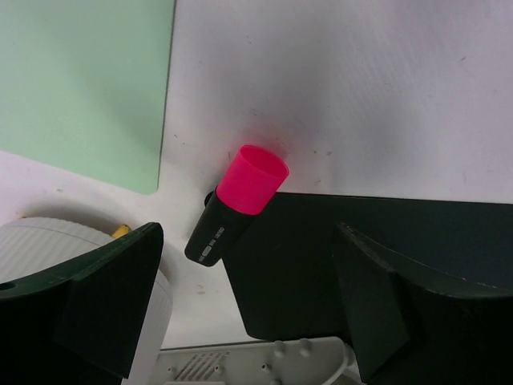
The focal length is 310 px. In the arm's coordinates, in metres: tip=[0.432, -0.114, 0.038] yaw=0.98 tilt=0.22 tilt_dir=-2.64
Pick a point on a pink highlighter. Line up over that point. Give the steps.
Pink highlighter: pixel (236, 204)
Spot straight below the gripper: (253, 207)
Error right in the picture ≈ -0.008 m
Error up in the picture ≈ 0.002 m
Picture right, in the arm's axes = (cos(yaw), sin(yaw)) = (cos(0.98), sin(0.98)) = (0.557, 0.830)
Picture up, in the arm's axes = (-sin(yaw), cos(yaw)) = (-0.830, 0.557)
Move = error right × picture right + error up × picture up = -0.008 × (0.557, 0.830) + 0.002 × (-0.830, 0.557) = (-0.006, -0.006) m
New position = tip + move = (0.432, -0.114) + (-0.006, -0.006) = (0.426, -0.120) m
Distance to move = √((-0.006)² + (-0.006)²) = 0.008 m
Lined up before moving (within 0.02 m)? 0.008 < 0.02, so yes
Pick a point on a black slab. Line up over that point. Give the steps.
Black slab: pixel (385, 224)
Spot straight below the gripper: (253, 207)
Error right in the picture ≈ 0.072 m
Error up in the picture ≈ -0.019 m
Picture right, in the arm's axes = (cos(yaw), sin(yaw)) = (cos(0.98), sin(0.98)) = (0.557, 0.830)
Picture up, in the arm's axes = (-sin(yaw), cos(yaw)) = (-0.830, 0.557)
Move = error right × picture right + error up × picture up = 0.072 × (0.557, 0.830) + (-0.019) × (-0.830, 0.557) = (0.056, 0.049) m
New position = tip + move = (0.432, -0.114) + (0.056, 0.049) = (0.488, -0.065) m
Distance to move = √(0.056² + 0.049²) = 0.074 m
Lined up before moving (within 0.02 m)? 0.074 ≥ 0.02, so no
